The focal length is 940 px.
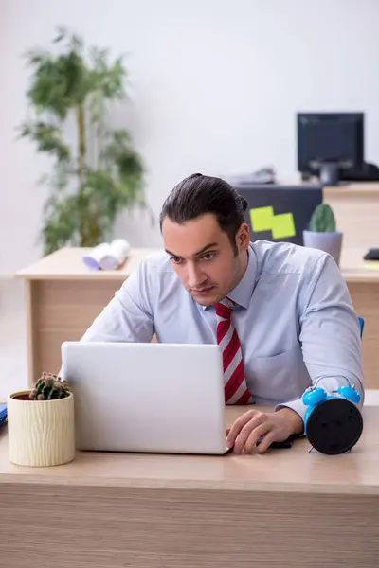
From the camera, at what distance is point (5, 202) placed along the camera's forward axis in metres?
8.10

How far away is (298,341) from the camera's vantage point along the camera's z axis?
208 cm

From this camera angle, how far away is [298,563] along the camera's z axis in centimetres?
151

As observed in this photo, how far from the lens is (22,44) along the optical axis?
7.85m

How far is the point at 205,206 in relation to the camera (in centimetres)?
186

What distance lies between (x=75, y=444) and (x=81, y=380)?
0.40 ft

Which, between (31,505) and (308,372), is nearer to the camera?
(31,505)

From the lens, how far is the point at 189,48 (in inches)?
303

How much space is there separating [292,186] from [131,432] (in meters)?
2.31

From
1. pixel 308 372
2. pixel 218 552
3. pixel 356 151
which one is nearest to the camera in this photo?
pixel 218 552

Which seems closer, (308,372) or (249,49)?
(308,372)

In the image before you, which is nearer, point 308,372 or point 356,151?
point 308,372

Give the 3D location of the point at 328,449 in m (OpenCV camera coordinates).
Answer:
(0.24, 0.29, 1.65)

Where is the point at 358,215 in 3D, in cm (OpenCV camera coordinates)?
(110, -45, 614)

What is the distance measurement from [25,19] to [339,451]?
684cm

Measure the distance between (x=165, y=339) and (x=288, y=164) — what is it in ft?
19.1

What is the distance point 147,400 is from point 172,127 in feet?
21.0

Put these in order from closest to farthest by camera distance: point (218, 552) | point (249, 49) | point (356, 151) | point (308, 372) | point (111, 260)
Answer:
point (218, 552) < point (308, 372) < point (111, 260) < point (356, 151) < point (249, 49)

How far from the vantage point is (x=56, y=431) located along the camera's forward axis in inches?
62.1

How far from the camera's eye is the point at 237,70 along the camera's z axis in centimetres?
770

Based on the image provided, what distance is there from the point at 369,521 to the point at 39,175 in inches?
270

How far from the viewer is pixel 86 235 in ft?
24.7

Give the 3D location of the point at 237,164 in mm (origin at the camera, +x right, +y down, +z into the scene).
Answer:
(399, -998, 7855)
